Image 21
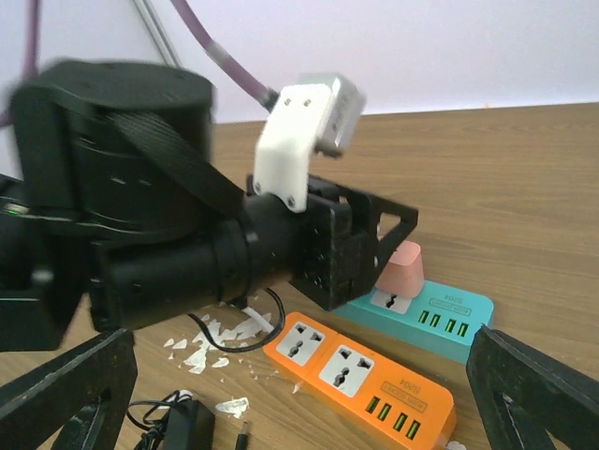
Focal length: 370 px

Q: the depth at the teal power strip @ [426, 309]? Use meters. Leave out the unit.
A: 0.30
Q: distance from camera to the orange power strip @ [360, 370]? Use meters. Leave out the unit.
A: 0.28
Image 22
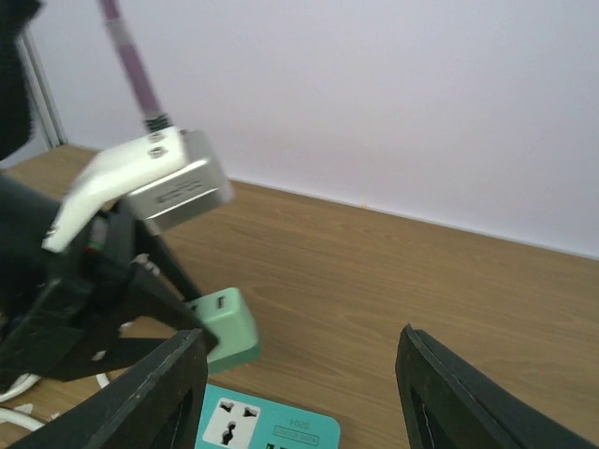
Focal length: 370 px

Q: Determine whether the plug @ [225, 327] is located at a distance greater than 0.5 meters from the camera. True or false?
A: False.
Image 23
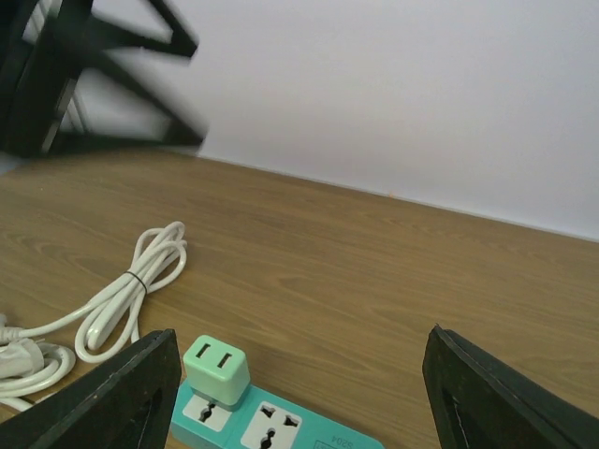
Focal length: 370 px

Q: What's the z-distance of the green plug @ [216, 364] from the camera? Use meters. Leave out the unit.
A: 0.25
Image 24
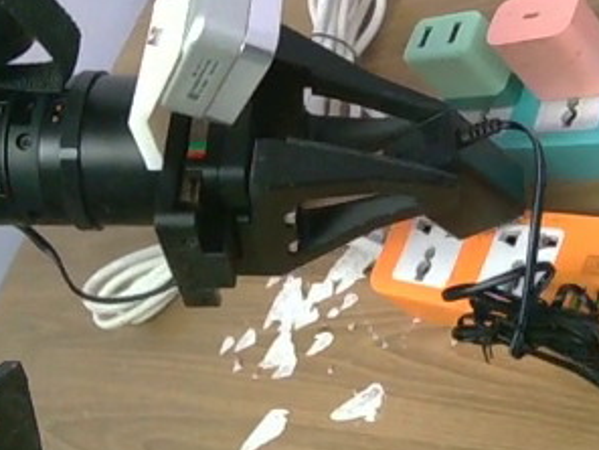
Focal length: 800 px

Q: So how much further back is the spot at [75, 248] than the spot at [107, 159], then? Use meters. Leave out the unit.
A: 0.43
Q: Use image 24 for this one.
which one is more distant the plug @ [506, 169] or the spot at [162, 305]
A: spot at [162, 305]
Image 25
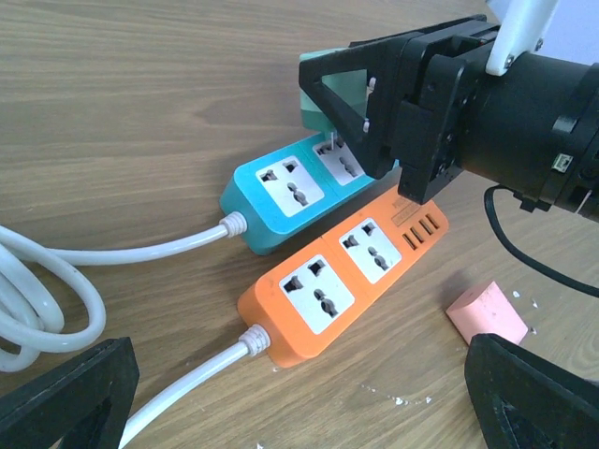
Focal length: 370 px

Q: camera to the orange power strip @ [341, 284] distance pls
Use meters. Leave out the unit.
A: 0.21
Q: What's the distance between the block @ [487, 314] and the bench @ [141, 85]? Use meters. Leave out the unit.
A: 0.28
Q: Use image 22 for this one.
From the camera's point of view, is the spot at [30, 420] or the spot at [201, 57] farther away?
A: spot at [201, 57]
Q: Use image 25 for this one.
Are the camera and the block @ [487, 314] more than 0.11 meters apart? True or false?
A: True.
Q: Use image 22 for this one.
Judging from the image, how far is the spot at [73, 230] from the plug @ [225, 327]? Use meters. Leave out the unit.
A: 0.10
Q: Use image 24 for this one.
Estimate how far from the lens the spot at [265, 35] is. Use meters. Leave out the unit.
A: 0.22
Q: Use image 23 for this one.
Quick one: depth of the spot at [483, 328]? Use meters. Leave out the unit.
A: 0.36
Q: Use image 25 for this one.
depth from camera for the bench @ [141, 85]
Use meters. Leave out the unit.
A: 0.24
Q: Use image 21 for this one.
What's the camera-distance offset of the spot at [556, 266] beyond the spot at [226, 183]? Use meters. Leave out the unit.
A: 0.18
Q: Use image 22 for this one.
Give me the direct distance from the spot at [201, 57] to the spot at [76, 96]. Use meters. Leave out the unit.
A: 0.31
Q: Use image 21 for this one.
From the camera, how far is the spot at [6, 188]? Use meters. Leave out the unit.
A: 0.17
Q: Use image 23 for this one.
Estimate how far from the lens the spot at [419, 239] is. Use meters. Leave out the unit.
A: 0.48
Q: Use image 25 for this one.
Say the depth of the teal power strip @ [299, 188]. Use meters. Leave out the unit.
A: 0.22
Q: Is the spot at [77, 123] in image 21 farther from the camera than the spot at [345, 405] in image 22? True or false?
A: False.
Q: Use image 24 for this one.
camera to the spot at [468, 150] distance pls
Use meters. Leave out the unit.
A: 0.29
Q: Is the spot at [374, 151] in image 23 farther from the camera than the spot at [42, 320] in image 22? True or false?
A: True.
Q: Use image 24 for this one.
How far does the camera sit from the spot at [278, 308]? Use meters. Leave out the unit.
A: 0.47
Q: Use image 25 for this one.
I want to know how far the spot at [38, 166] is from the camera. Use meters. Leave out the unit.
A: 0.19
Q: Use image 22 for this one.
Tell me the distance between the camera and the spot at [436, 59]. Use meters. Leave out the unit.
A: 0.46
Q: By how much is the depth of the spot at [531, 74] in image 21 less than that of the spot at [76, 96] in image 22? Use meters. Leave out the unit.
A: 0.17
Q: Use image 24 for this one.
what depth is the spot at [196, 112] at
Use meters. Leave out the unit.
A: 0.24
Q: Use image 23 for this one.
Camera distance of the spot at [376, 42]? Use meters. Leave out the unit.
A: 0.47
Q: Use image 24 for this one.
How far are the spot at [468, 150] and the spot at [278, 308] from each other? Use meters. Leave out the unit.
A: 0.21
